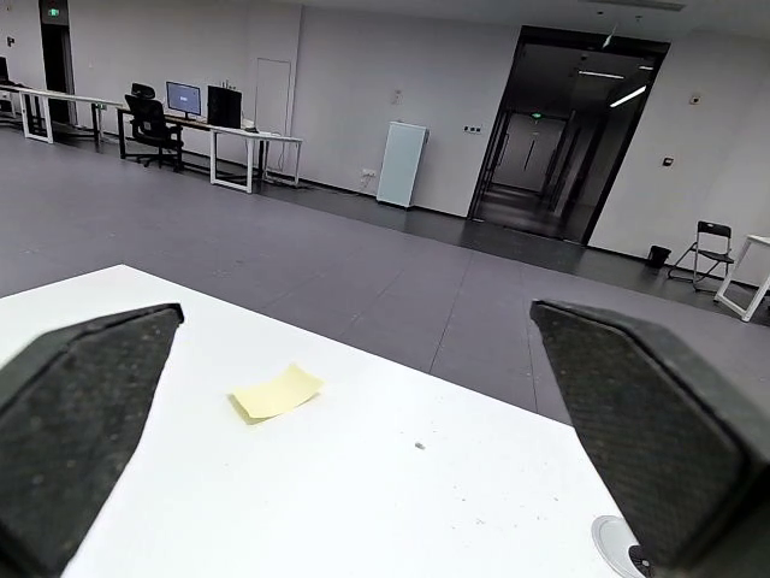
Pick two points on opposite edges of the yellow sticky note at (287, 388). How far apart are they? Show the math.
Actual size ~ 9.0 cm
Opposite edges: (243, 409), (314, 376)
Size in the image = sqrt((314 - 243)**2 + (409 - 376)**2) = 78 px
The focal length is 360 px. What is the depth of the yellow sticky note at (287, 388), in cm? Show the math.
Depth = focal length * actual size / size in the image = 360 * 9.0 / 78 = 41.5 cm
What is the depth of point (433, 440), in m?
0.386
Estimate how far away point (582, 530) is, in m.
0.315
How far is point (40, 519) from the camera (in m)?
0.050
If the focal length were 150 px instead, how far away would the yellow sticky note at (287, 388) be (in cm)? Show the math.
Depth = focal length * actual size / size in the image = 150 * 9.0 / 78 = 17.3 cm
